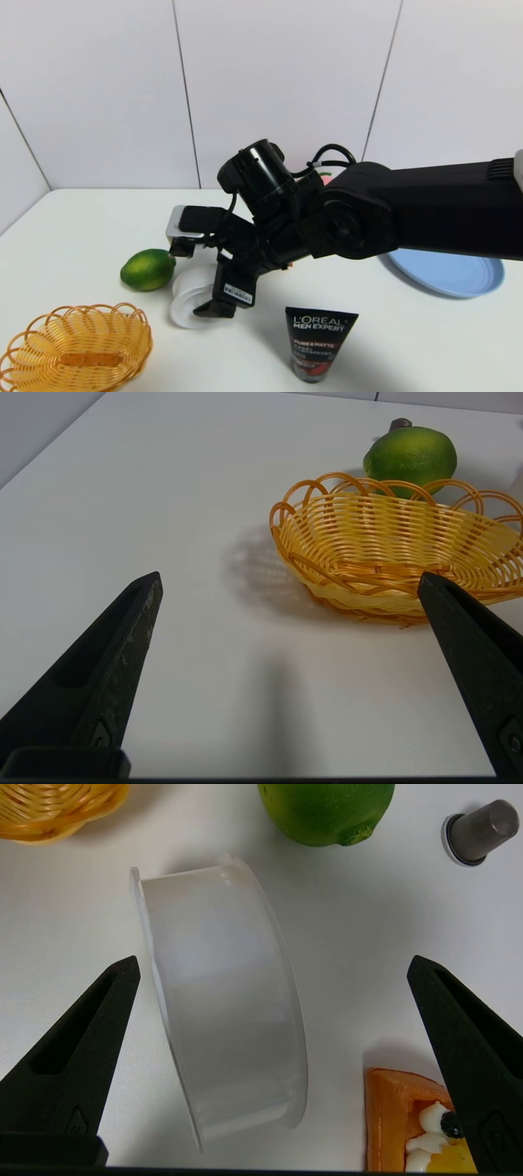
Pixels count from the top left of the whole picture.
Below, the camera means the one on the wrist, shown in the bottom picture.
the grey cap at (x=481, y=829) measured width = 2.8 centimeters
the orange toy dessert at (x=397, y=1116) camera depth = 18.4 centimeters
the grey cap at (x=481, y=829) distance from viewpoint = 20.8 centimeters
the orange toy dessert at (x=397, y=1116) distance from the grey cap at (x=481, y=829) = 17.4 centimeters
